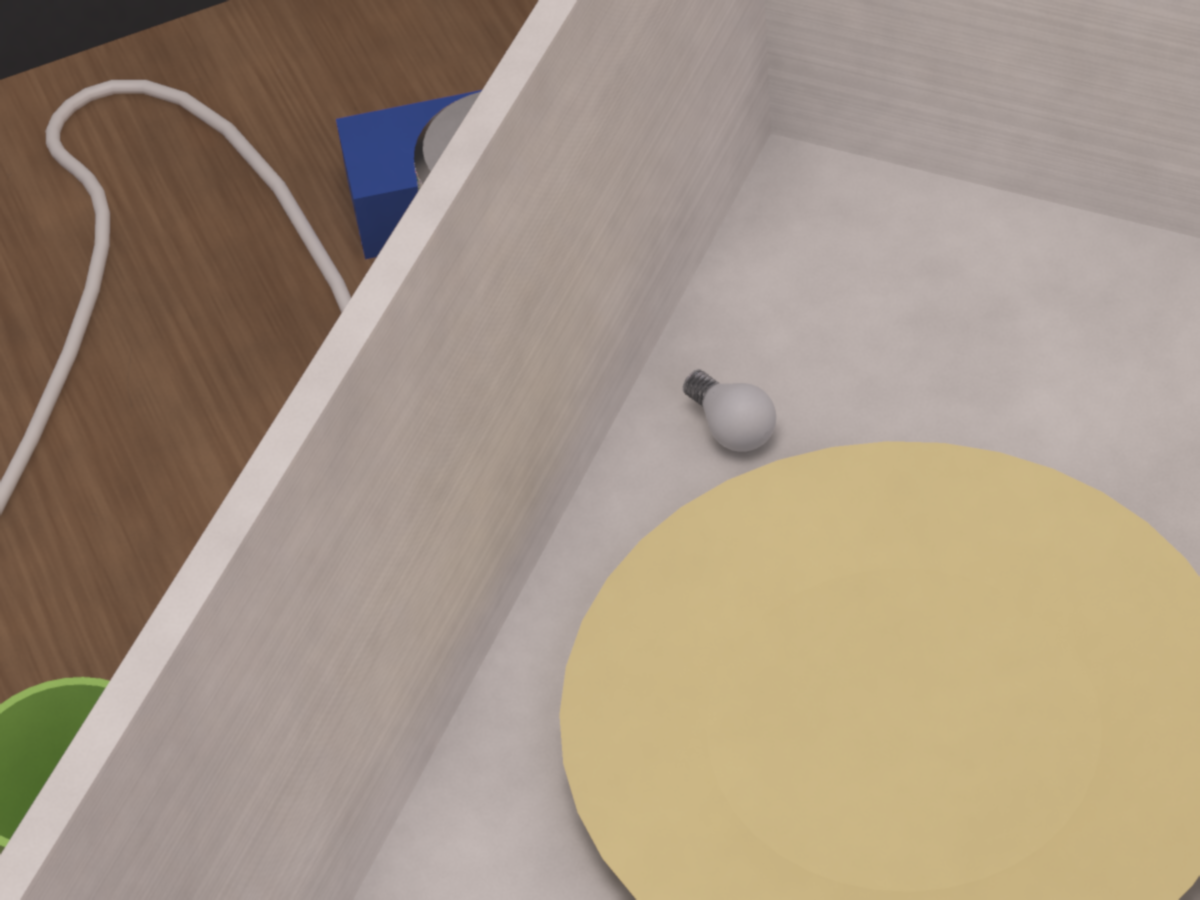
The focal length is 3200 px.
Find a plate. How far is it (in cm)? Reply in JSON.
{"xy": [892, 689], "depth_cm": 116.8}
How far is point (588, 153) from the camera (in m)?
1.157
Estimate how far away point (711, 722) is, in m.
1.165
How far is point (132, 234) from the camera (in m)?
1.358
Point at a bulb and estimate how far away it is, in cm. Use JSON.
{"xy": [733, 411], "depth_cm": 123.3}
